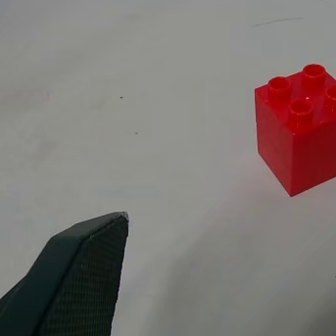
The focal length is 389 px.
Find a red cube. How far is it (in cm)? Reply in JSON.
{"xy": [309, 128], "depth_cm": 13.4}
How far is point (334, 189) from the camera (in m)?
0.157
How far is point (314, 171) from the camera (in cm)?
15.1
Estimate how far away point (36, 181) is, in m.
0.181
